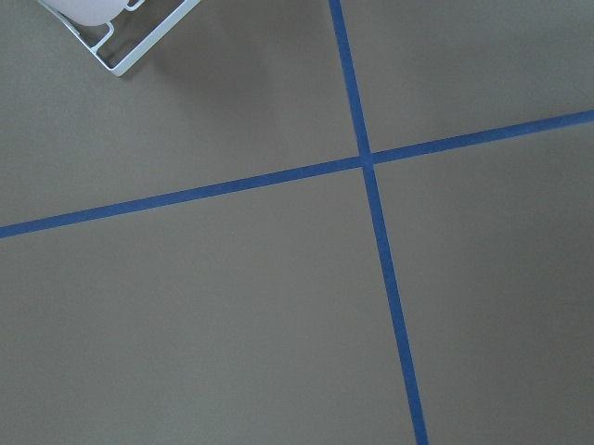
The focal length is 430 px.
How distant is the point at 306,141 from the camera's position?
1.241ft

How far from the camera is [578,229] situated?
14.11 inches

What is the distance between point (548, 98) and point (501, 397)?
0.254 metres

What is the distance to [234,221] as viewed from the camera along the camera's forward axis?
0.380 metres

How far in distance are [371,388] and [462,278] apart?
0.121 meters

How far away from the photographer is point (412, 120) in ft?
1.221

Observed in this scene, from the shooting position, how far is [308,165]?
0.377m

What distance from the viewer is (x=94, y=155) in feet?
1.285

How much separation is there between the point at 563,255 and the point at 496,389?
0.412 ft

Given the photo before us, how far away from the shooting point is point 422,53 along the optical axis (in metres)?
0.374

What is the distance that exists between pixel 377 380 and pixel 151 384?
0.196 meters

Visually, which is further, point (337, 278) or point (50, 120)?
point (50, 120)

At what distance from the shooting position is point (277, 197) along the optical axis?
0.378 metres

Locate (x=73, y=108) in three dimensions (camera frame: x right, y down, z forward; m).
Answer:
(-0.205, -0.107, 0.395)

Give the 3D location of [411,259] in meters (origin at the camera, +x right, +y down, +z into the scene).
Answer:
(0.097, 0.029, 0.368)

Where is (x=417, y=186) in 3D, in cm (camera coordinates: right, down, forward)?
(10.2, -3.3, 37.0)

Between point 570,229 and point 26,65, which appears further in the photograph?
point 26,65

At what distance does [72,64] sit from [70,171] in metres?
0.100

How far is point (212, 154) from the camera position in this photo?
38.4 centimetres

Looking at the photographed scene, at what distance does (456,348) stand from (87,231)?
0.338m
